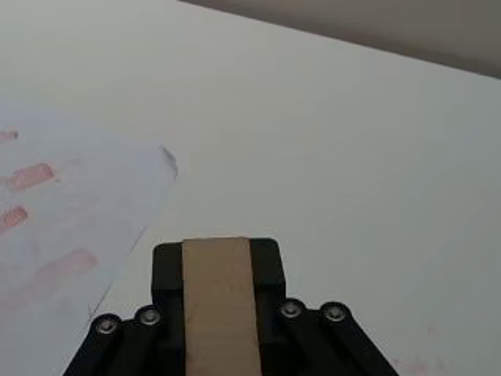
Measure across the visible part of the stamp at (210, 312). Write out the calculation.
Physical size ≈ 1.6 cm
Endpoints: (184, 314), (254, 311)
Size in the image = √((254 − 184)² + (314 − 311)²) = 70 px
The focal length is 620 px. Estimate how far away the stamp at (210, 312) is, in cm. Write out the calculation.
Distance = focal length × physical size ÷ size in the image = 620 × 1.6 ÷ 70 = 14.2 cm
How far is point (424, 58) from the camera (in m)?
0.38
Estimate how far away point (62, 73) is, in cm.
35.0
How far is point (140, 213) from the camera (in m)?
0.29
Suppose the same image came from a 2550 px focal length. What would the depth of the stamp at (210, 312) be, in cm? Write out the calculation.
Distance = focal length × physical size ÷ size in the image = 2550 × 1.6 ÷ 70 = 58.3 cm
